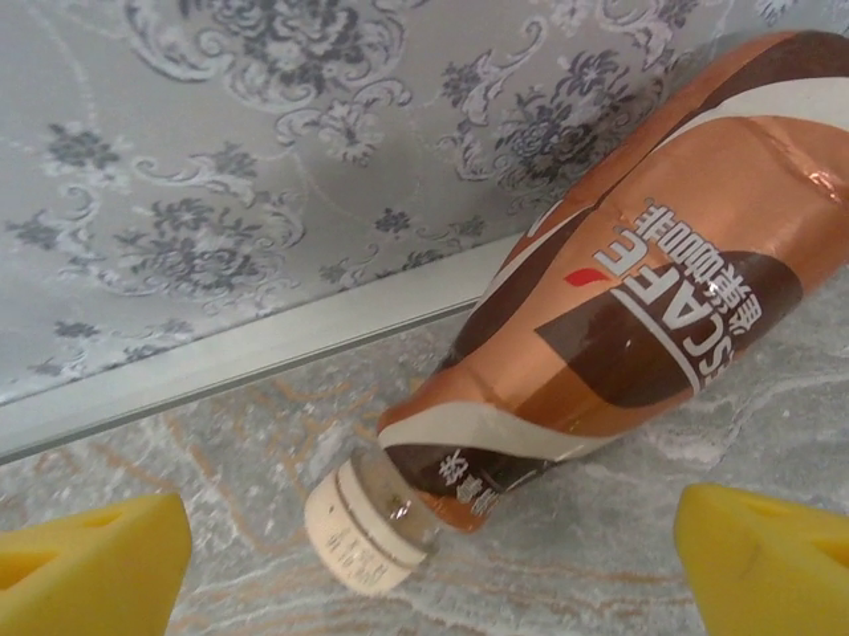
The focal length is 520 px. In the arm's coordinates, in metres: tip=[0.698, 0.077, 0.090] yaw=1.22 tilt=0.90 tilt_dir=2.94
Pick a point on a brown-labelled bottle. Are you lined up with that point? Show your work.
Brown-labelled bottle: at (624, 290)
Spot straight below the gripper: (453, 523)
Error right in the image ≈ 0.040 m
Error up in the image ≈ 0.041 m
Image right, in the arm's axes = (cos(yaw), sin(yaw)) = (cos(1.22), sin(1.22)) = (0.344, 0.939)
Image up, in the arm's axes = (-sin(yaw), cos(yaw)) = (-0.939, 0.344)
Move = error right × image right + error up × image up = 0.040 × (0.344, 0.939) + 0.041 × (-0.939, 0.344) = (-0.025, 0.052) m
Target = tip + move = (0.698, 0.077) + (-0.025, 0.052) = (0.673, 0.129) m
Length of the move = √((-0.025)² + 0.052²) = 0.058 m
Lined up (within 0.02 m)? 0.058 ≥ 0.02, so no
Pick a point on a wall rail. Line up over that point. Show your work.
Wall rail: at (240, 351)
Spot straight below the gripper: (453, 523)
Error right in the image ≈ -0.078 m
Error up in the image ≈ 0.060 m
Image right, in the arm's axes = (cos(yaw), sin(yaw)) = (cos(1.22), sin(1.22)) = (0.344, 0.939)
Image up, in the arm's axes = (-sin(yaw), cos(yaw)) = (-0.939, 0.344)
Move = error right × image right + error up × image up = -0.078 × (0.344, 0.939) + 0.060 × (-0.939, 0.344) = (-0.083, -0.053) m
Target = tip + move = (0.698, 0.077) + (-0.083, -0.053) = (0.615, 0.024) m
Length of the move = √((-0.083)² + (-0.053)²) = 0.098 m
Lined up to begin with (within 0.02 m)? 0.098 ≥ 0.02, so no
